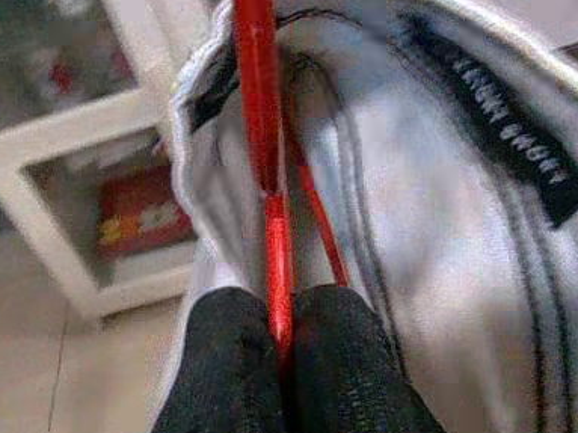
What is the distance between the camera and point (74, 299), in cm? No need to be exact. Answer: Maybe 102 cm.
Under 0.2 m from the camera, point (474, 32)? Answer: yes
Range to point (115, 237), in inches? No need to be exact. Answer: It's 43 in away.
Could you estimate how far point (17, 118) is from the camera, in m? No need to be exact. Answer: Approximately 0.88 m.
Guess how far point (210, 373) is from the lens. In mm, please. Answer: Approximately 69 mm.
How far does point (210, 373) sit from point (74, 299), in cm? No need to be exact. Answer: 102 cm or so.
